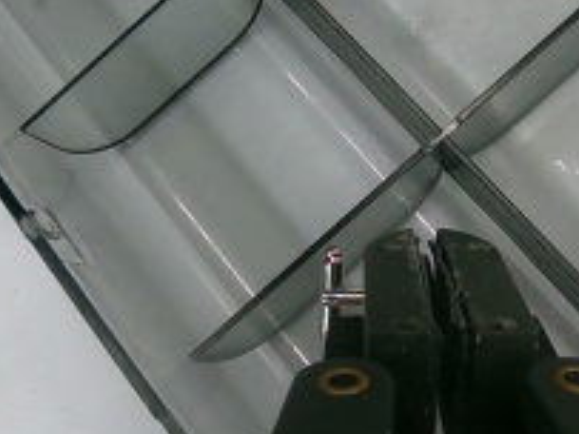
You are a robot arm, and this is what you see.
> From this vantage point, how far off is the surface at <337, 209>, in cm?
Looks like 13.6 centimeters.
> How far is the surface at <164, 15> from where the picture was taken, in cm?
Depth: 15.7 centimeters.
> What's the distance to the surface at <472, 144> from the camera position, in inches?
Approximately 5.0 inches.
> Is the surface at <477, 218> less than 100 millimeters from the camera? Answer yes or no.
no
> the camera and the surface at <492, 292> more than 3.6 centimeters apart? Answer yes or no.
yes
